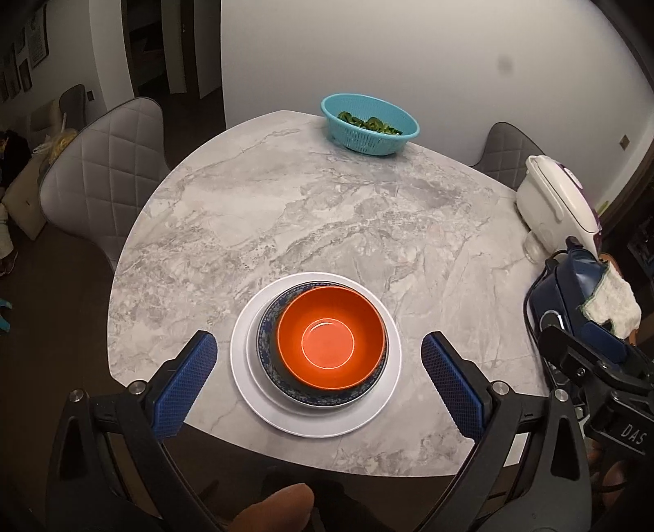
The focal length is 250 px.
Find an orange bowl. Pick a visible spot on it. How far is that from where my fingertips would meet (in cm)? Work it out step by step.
Where the fingertips would meet: pixel (318, 328), depth ≈ 13.1 cm
Orange bowl: pixel (330, 331), depth ≈ 28.8 cm
Forward = object depth - fingertip depth = 28.8 - 13.1 = 15.7 cm
Right of the fingertips ≈ 1.3 cm
Down from the fingertips ≈ 4.6 cm
Straight-line distance = √(forward² + right² + down²) = √(15.7² + 1.3² + 4.6²) = 16.4 cm
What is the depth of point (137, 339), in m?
0.288
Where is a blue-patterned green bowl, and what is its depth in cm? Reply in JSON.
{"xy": [310, 396], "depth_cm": 23.8}
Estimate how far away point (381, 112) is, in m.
0.628
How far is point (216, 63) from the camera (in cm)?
198.3
